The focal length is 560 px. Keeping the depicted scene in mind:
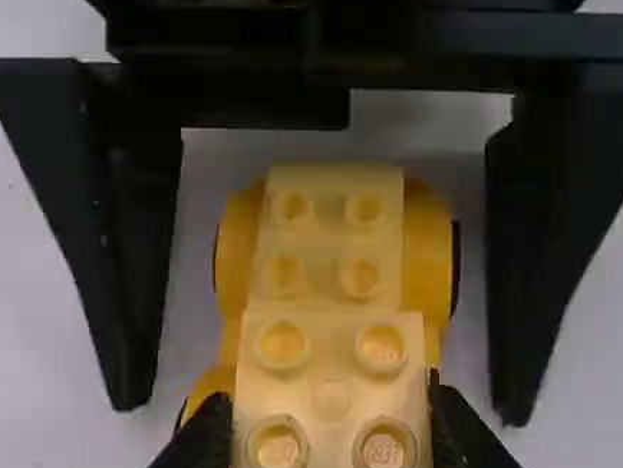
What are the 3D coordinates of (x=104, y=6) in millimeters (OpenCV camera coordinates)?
(-43, -48, 117)

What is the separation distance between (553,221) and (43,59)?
0.346ft

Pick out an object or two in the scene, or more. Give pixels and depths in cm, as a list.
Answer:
- yellow studded brick (332, 421): 8.8 cm
- pale yellow brick (326, 256): 11.0 cm

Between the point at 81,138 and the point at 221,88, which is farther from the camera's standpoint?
the point at 221,88

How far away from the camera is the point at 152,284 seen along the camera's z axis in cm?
14.5

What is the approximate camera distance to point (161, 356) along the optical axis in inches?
6.15

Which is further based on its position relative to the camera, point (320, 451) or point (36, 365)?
point (36, 365)

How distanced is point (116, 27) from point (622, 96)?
0.336 feet

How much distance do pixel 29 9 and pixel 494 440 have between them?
243 millimetres

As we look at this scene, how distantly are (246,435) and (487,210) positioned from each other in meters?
0.100

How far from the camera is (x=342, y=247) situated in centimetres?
11.1

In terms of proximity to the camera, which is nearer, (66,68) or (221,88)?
(66,68)

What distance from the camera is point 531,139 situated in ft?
0.418

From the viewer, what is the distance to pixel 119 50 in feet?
0.399

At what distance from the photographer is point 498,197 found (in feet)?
0.487

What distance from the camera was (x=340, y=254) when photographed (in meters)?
0.110

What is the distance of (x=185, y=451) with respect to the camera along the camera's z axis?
72 mm

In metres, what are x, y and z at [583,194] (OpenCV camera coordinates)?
(0.053, -0.008, 0.107)
